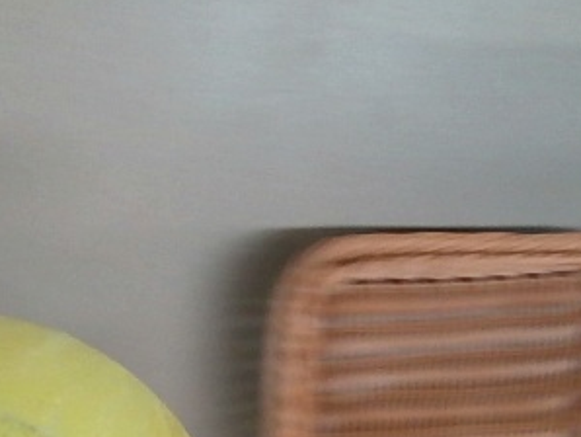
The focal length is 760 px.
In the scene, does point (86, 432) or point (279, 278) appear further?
point (279, 278)

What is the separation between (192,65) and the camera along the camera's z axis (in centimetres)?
36.0

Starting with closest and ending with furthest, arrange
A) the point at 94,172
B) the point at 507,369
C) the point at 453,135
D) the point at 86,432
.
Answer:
the point at 86,432 → the point at 94,172 → the point at 453,135 → the point at 507,369

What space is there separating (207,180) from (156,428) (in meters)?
0.25

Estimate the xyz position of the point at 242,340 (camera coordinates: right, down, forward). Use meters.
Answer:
(-0.025, 0.064, 0.388)

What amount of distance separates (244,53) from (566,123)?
181mm

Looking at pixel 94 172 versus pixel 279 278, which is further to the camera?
pixel 279 278

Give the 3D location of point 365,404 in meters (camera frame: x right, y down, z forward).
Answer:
(0.041, 0.103, 0.412)

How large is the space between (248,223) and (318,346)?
0.250 ft

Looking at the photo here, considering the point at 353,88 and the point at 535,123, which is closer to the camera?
the point at 353,88

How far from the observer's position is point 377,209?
0.40 m

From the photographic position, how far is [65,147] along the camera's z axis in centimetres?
34.9

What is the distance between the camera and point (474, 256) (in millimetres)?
378

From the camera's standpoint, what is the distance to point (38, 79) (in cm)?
34.1

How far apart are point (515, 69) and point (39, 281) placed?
0.869 feet

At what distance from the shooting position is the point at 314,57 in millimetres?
376

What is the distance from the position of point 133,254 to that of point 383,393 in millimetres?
158

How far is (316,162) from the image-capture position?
1.263 feet

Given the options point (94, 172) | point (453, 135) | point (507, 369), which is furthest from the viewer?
point (507, 369)

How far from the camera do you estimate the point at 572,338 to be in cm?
44.5

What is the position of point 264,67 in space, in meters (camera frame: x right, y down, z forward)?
(-0.013, -0.071, 0.370)

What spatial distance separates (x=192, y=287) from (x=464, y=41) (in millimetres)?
185

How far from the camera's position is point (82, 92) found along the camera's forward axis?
13.67 inches
